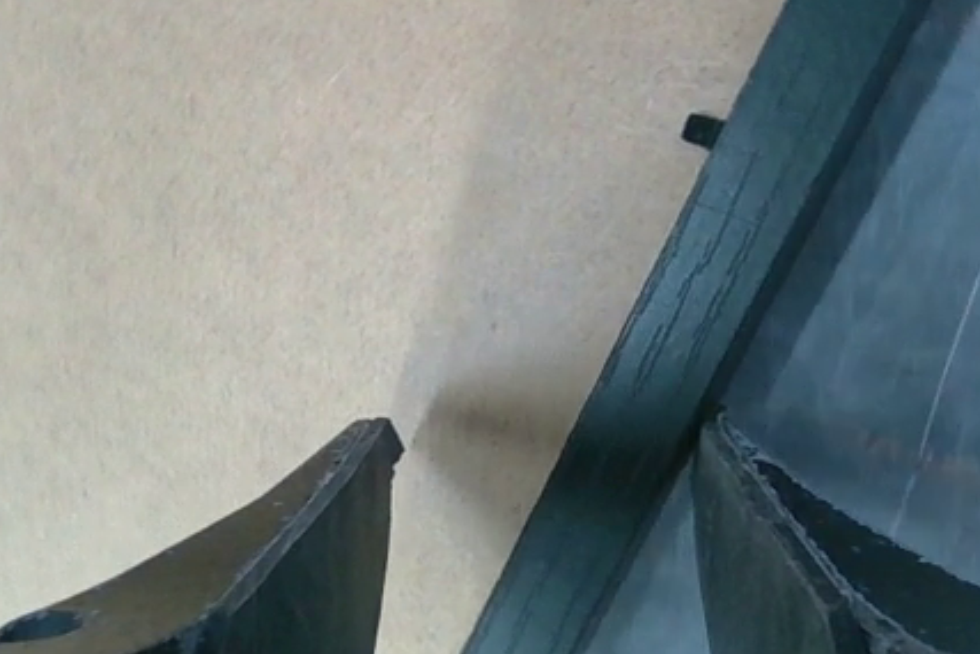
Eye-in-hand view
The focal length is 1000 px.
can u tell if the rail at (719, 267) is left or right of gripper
Right, as far as I can tell.
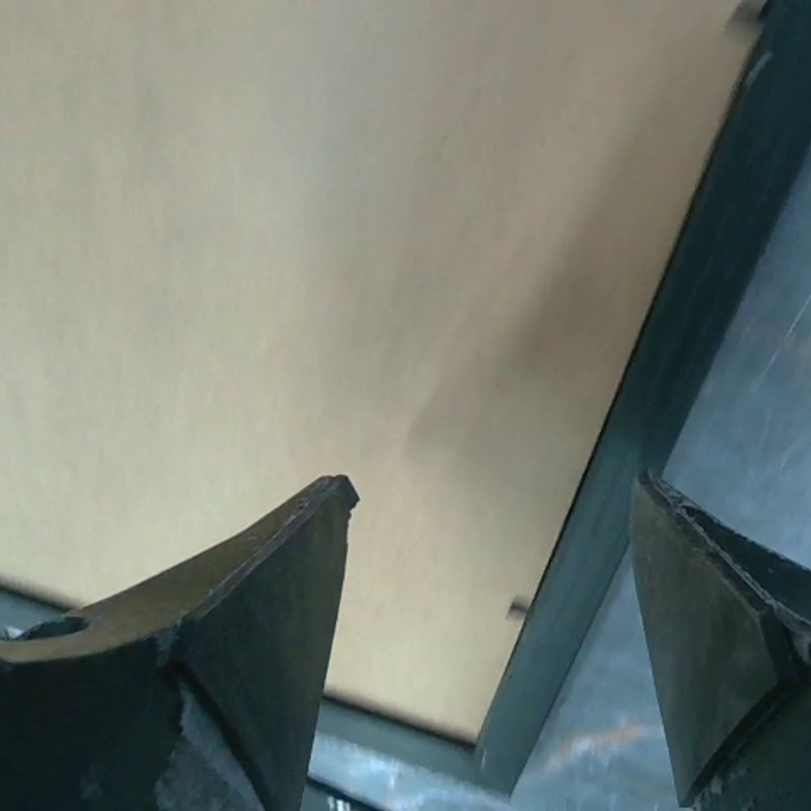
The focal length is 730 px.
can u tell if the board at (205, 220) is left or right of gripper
Left, as far as I can tell.
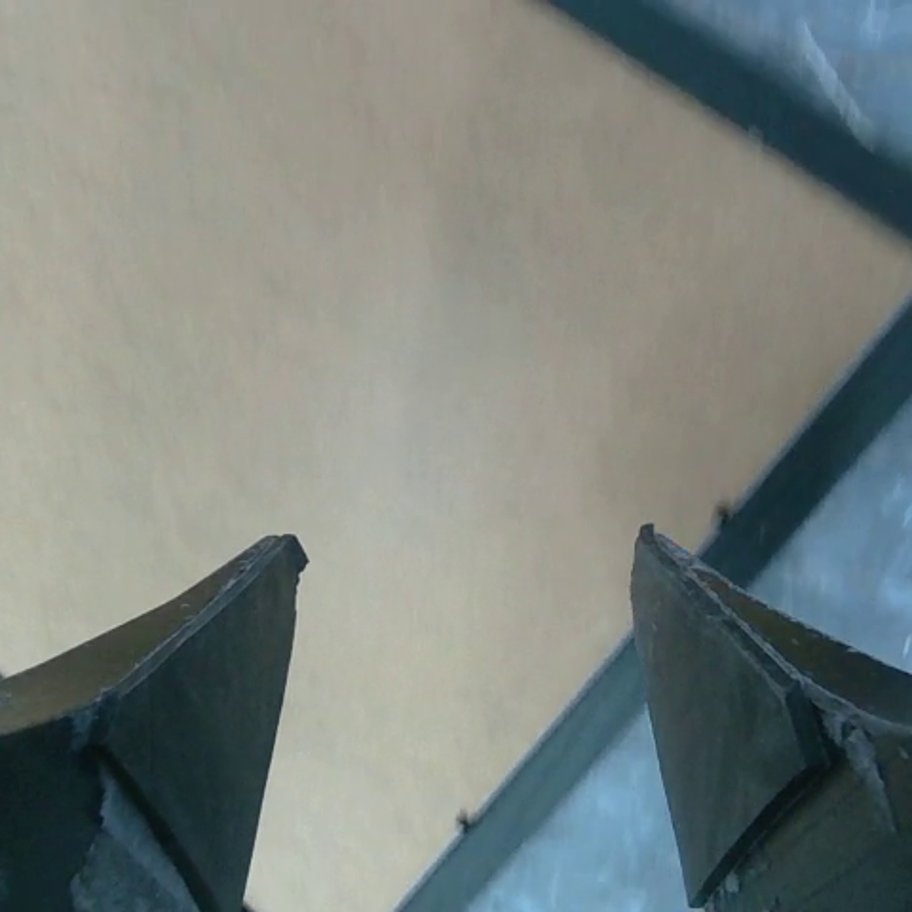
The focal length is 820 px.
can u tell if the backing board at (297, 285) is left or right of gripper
Left, as far as I can tell.
